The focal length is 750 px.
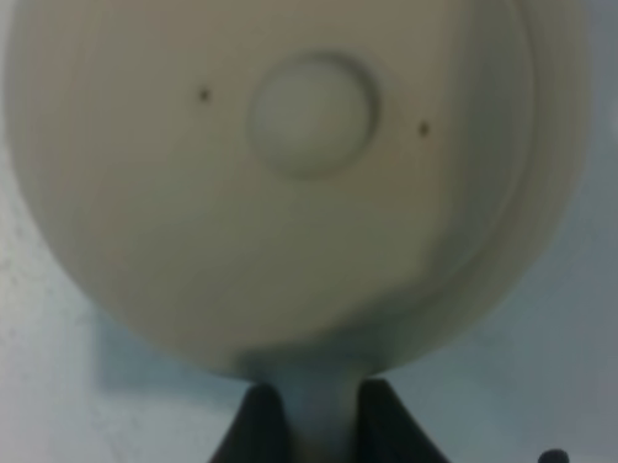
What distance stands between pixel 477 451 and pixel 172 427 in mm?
74

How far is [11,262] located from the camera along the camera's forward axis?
0.537 ft

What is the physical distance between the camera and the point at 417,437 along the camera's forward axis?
0.319 ft

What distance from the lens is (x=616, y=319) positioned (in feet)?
0.610

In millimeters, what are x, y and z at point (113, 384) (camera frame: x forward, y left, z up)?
(171, 45, -35)

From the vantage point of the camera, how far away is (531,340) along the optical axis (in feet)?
0.603

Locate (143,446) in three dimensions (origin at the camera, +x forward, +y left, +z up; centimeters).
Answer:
(17.4, 3.8, -5.0)

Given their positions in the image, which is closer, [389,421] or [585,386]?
[389,421]

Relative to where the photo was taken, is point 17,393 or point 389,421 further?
point 17,393

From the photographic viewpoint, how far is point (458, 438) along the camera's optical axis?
18.6cm

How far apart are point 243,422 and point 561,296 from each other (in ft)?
0.351

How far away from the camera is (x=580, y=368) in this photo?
0.187 meters

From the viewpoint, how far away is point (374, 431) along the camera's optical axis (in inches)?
3.86

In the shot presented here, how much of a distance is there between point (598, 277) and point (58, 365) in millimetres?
128

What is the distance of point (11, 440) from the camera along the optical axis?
0.171 m

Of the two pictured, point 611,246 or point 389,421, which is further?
point 611,246

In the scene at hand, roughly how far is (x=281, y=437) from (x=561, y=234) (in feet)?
0.345
